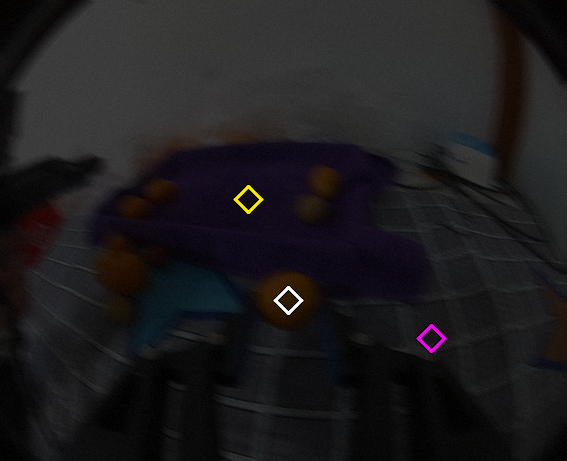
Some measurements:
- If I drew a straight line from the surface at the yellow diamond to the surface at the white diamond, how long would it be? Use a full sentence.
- Measured in 3D, the distance from the surface at the yellow diamond to the surface at the white diamond is 6.7 in.
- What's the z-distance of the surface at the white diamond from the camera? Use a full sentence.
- From where the picture was taken, the surface at the white diamond is about 4.0 in away.
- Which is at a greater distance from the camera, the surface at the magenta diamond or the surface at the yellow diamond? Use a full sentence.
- Between the surface at the yellow diamond and the surface at the magenta diamond, the one that lies farther from the camera is the surface at the yellow diamond.
